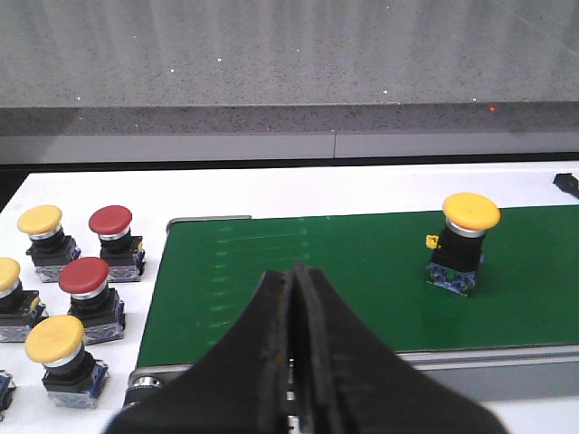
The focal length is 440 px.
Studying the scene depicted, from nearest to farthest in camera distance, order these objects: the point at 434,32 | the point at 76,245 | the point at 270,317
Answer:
1. the point at 270,317
2. the point at 76,245
3. the point at 434,32

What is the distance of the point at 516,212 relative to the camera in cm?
42.2

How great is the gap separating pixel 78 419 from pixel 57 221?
0.568ft

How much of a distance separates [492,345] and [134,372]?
0.804 feet

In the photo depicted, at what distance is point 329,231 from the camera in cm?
40.5

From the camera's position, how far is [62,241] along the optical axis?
433 mm

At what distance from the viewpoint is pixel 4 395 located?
0.34 metres

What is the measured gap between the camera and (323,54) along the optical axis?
687mm

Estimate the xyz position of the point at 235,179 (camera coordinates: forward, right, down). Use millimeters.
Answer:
(588, -73, -23)

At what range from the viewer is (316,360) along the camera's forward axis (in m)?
0.08

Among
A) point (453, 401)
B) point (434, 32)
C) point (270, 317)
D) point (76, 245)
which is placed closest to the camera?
point (453, 401)

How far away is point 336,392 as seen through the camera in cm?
6.5

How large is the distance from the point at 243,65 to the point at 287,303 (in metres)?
0.60

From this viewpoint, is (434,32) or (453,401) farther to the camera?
(434,32)

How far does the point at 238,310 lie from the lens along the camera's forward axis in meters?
0.34

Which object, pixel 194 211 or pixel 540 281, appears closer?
pixel 540 281

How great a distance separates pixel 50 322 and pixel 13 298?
0.07m

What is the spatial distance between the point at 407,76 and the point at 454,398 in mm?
601

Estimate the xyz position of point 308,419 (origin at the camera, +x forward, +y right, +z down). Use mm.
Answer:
(84, 3, 42)

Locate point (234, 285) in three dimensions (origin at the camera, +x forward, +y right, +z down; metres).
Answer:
(0.357, -0.045, 0.071)

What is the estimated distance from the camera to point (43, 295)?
43.5cm

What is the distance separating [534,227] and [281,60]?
42.1 cm

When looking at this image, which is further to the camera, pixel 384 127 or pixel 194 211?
pixel 384 127
